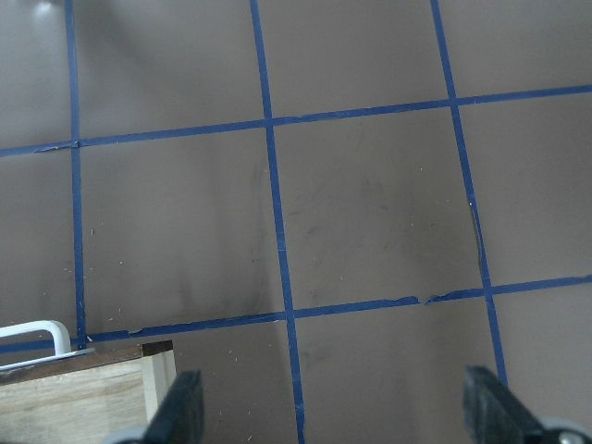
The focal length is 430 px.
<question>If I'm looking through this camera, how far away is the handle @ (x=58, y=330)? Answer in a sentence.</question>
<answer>The handle @ (x=58, y=330) has a depth from the camera of 351 millimeters.</answer>
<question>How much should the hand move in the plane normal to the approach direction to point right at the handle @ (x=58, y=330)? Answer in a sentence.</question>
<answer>Aligning the claw with the handle @ (x=58, y=330) in gripper coordinates takes 209 millimeters left and 50 millimeters down.</answer>
